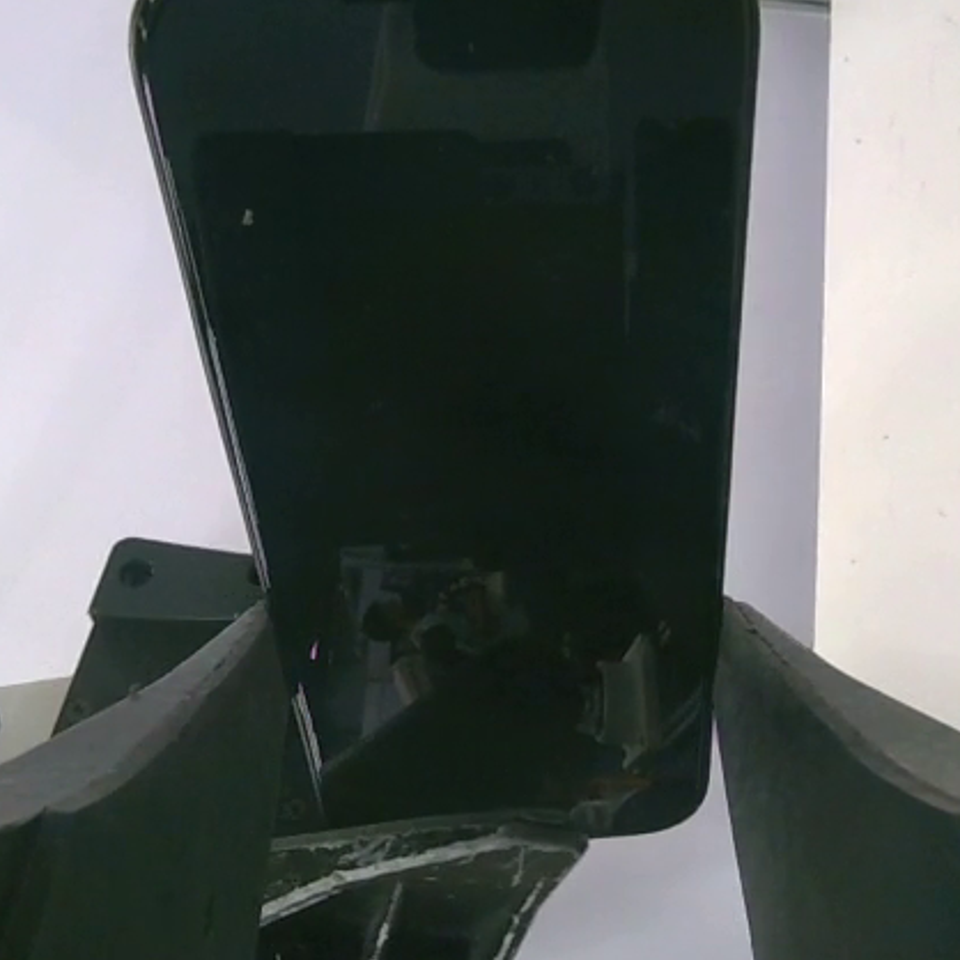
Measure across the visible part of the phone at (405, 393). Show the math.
Physical span ≈ 7.1 cm
Edge pixels: (212, 393), (733, 393)
Apparent span = 733 - 212 = 521 px
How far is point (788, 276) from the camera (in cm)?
79.1
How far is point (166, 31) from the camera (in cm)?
9.9
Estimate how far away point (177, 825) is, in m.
0.088
